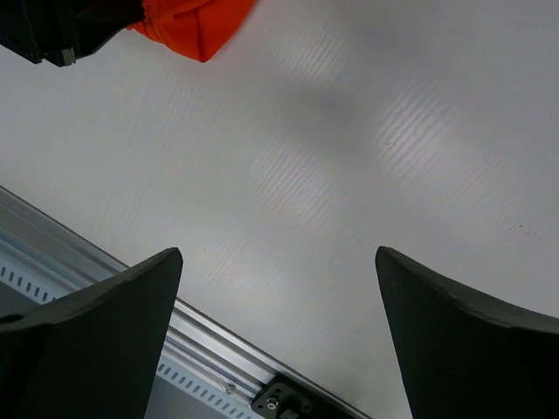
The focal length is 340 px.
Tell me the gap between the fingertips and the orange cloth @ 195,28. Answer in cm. 17.6
